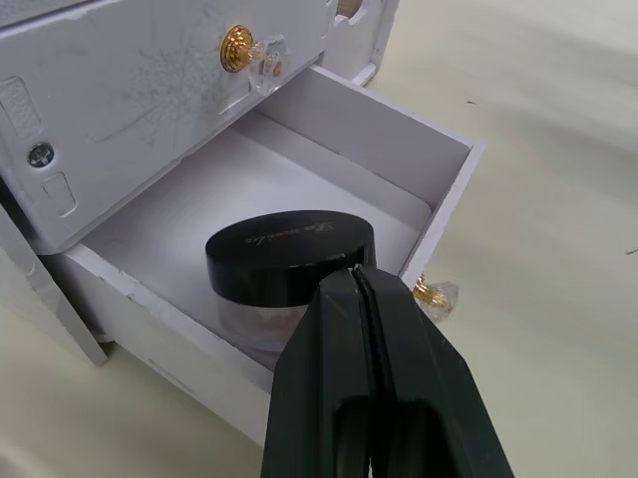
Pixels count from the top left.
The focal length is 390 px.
<question>real length of the gold knob at <237, 45>?</question>
<answer>Roughly 1.4 cm</answer>
